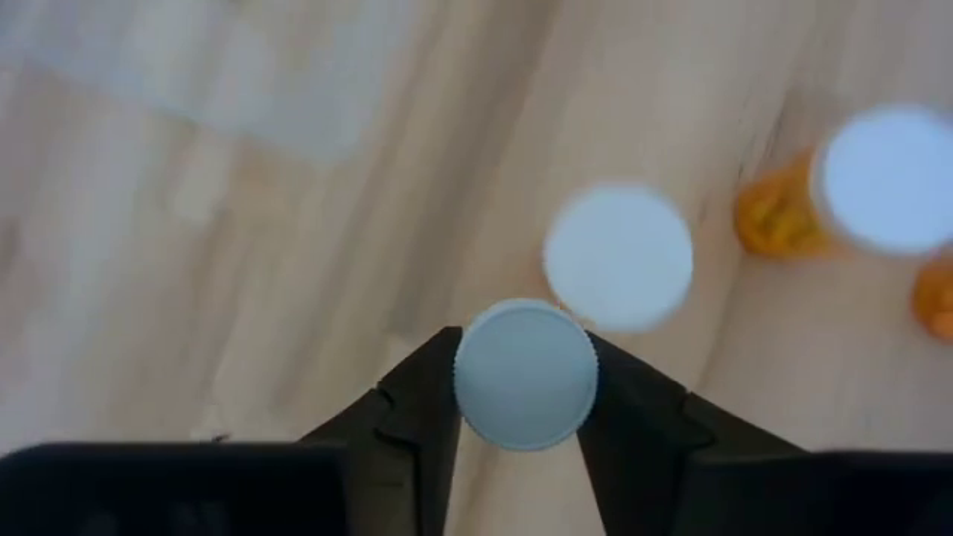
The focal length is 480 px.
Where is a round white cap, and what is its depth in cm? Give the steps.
Pixel: (882, 186)
Opposite edges: (882, 107), (882, 252)
Span in pixels = 252 - 107 = 145 px
Physical span ≈ 4.5 cm
Depth = focal length · physical span / span in pixels = 480 · 4.5 / 145 = 14.9 cm
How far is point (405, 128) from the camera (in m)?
0.23
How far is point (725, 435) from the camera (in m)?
0.06
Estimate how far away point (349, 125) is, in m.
0.23
